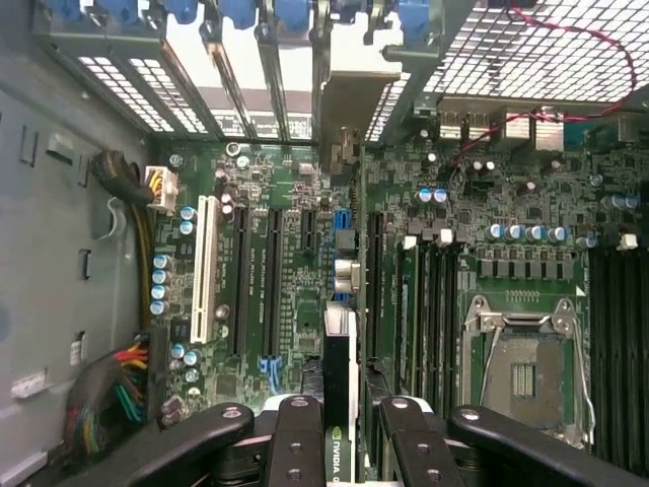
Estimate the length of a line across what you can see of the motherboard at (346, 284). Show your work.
Real size: about 26.8 cm
Opposite edges: (158, 276), (588, 295)
Size in pixels = sqrt((588 - 158)^2 + (295 - 276)^2) = 430 px
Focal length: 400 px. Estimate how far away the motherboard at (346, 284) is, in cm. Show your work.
Depth = focal length * real size / size in pixels = 400 * 26.8 / 430 = 24.9 cm
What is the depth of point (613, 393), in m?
0.25
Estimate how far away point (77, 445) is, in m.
0.17
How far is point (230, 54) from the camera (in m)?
0.15
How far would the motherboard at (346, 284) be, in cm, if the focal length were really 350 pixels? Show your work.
Depth = focal length * real size / size in pixels = 350 * 26.8 / 430 = 21.8 cm
